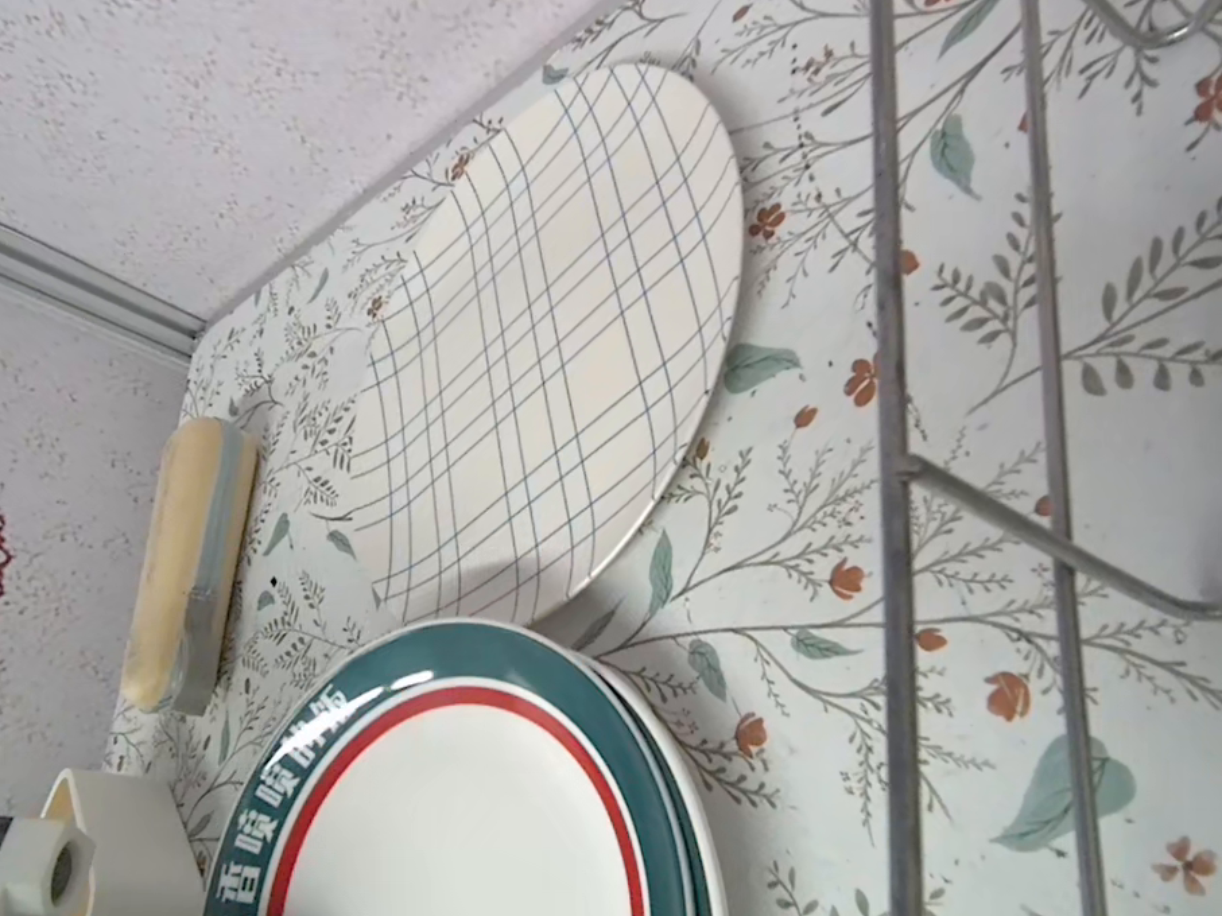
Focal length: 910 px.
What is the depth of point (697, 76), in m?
0.393
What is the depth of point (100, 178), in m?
0.670
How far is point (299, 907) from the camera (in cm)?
37.6
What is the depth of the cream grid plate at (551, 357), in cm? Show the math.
Real span ~ 26.3 cm
Edge pixels: (382, 610), (698, 88)
Span in pixels = sqrt((698 - 382)**2 + (610 - 88)**2) = 610 px
Distance = focal length * real span / span in pixels = 910 * 26.3 / 610 = 39.2 cm
